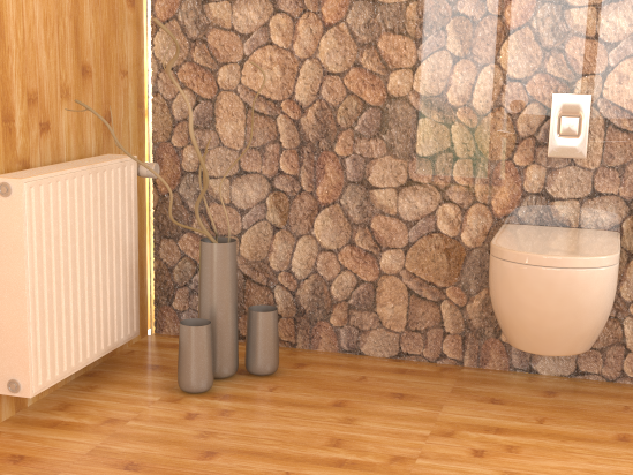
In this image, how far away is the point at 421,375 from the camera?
3.39 metres

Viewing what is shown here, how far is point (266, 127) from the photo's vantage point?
3519 millimetres

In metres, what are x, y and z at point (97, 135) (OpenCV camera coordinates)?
(-0.70, -0.33, 3.31)

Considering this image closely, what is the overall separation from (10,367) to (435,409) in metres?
1.24

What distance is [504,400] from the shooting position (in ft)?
10.4

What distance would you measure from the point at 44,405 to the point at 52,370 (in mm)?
196

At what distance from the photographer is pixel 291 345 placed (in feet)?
11.9

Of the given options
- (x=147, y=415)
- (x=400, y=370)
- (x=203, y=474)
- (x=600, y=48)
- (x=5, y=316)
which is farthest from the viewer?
(x=400, y=370)

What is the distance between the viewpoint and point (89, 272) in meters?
3.04

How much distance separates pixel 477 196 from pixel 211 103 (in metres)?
0.97

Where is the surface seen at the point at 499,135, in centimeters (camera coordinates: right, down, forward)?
(59, -33, 331)

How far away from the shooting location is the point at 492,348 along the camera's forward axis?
3.43 metres

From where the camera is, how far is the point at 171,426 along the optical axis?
2.87 m

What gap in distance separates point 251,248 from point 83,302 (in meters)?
0.76

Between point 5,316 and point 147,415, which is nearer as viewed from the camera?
point 5,316

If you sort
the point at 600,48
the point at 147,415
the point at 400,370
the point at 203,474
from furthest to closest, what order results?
the point at 400,370 → the point at 600,48 → the point at 147,415 → the point at 203,474

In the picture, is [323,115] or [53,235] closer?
[53,235]

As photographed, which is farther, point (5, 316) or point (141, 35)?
point (141, 35)

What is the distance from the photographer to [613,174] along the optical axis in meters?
3.23

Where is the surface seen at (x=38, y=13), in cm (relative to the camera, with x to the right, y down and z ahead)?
(-78, -63, 293)

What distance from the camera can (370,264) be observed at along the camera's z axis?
11.5ft

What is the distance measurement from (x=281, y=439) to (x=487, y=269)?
1.00 meters

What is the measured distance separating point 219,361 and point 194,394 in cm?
16
